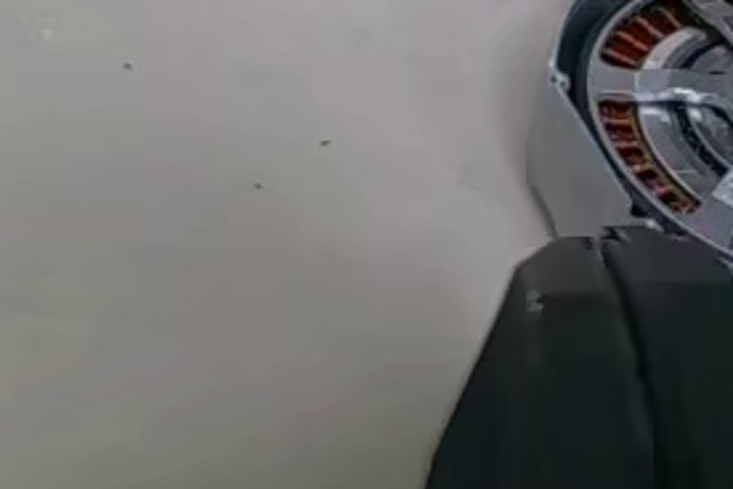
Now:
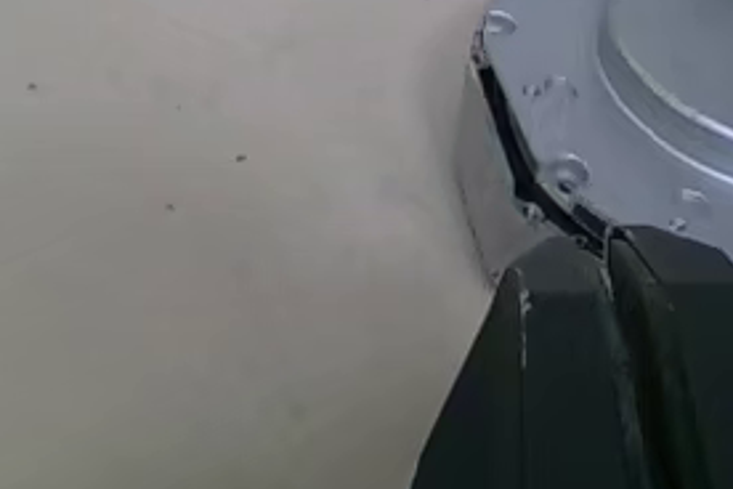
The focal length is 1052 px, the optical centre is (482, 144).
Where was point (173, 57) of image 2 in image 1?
[256, 46]
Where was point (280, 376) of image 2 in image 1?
[356, 362]
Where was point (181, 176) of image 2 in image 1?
[262, 162]
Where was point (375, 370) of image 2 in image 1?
[450, 362]
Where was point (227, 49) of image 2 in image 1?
[308, 40]
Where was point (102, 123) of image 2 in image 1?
[186, 107]
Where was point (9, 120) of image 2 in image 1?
[96, 100]
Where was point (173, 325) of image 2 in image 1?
[253, 307]
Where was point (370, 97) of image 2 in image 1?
[447, 93]
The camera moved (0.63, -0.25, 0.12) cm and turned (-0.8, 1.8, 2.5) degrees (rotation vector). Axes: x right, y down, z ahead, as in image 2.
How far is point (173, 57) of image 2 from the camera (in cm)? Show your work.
In image 1: (256, 46)
Lens distortion: small
Without the rotation = (256, 46) rotated by (0.8, -1.8, -2.5) degrees = (216, 41)
Shift in x = 216 - 173 = 43 px
Pixels from centre = 216 - 482 = -266 px
Depth = (focal length * move right - pixels from centre * move ahead) / shift = (1052 * 0.63 - (-266) * 0.12) / 43 = (662.76 - (-31.92)) / 43 = 694.68 / 43 = 16.2 cm
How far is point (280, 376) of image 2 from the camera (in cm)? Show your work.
In image 1: (356, 362)
Lens distortion: small
Without the rotation = (356, 362) rotated by (0.8, -1.8, -2.5) degrees = (332, 354)
Shift in x = 332 - 280 = 52 px
Pixels from centre = 332 - 482 = -150 px
Depth = (focal length * move right - pixels from centre * move ahead) / shift = (1052 * 0.63 - (-150) * 0.12) / 52 = (662.76 - (-18)) / 52 = 680.76 / 52 = 13.1 cm
